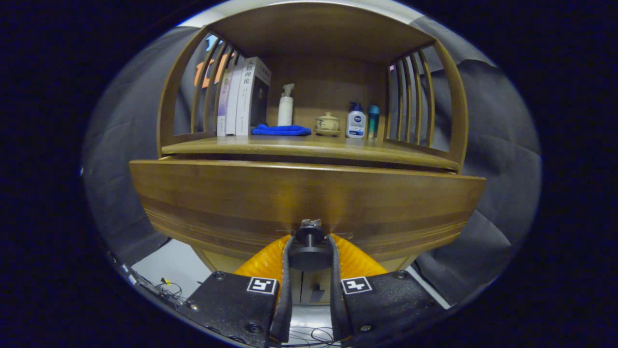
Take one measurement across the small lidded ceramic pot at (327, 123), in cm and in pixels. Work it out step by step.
True size: about 7.0 cm
Edges: (315, 123), (339, 124)
Size in pixels = sqrt((339 - 315)^2 + (124 - 123)^2) = 24 px
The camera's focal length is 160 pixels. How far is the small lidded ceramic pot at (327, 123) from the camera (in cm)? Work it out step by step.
Distance from the camera = focal length * true size / size in pixels = 160 * 7.0 / 24 = 46.7 cm
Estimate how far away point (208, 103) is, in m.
0.288
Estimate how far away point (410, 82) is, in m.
0.303
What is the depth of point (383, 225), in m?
0.151
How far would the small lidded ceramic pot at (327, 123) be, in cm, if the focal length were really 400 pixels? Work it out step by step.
Distance from the camera = focal length * true size / size in pixels = 400 * 7.0 / 24 = 116.7 cm
